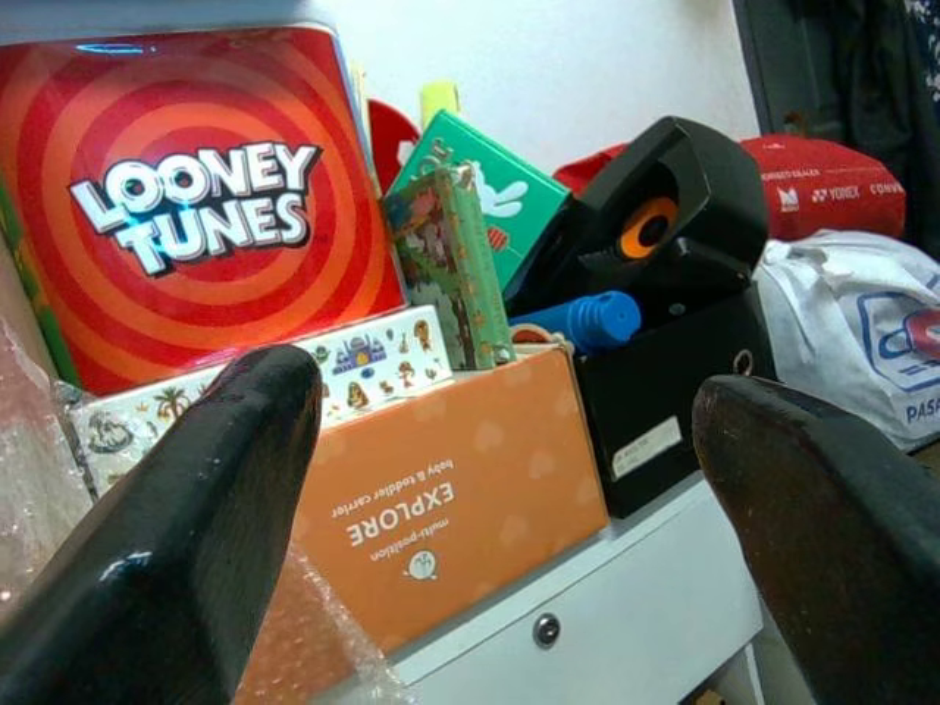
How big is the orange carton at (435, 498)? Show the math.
Physical size ≈ 19.5 cm
Endpoints: (315, 564), (584, 418)
Size in the image = √((584 - 315)² + (564 - 418)²) = 306 px
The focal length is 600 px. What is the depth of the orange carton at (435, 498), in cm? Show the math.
Distance from the camera = focal length · physical size / size in the image = 600 · 19.5 / 306 = 38.2 cm
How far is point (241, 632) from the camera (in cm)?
7.1
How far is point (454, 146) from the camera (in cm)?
50.5
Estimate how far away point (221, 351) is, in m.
0.359
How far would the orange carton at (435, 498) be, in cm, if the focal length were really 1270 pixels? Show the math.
Distance from the camera = focal length · physical size / size in the image = 1270 · 19.5 / 306 = 80.9 cm
